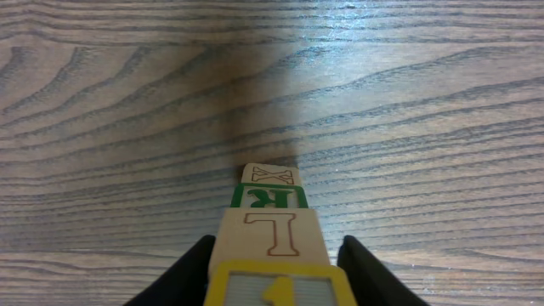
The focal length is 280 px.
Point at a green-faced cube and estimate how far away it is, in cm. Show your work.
Position in the image: (256, 195)
Edge pixels: (234, 195), (304, 195)
Size in pixels = 304 - 234 = 70 px
Actual size ≈ 2.9 cm
Distance from the camera = focal length × actual size / size in pixels = 280 × 2.9 / 70 = 11.6 cm
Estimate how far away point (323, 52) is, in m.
0.134
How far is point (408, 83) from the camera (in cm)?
13.9
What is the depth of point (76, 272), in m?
0.178
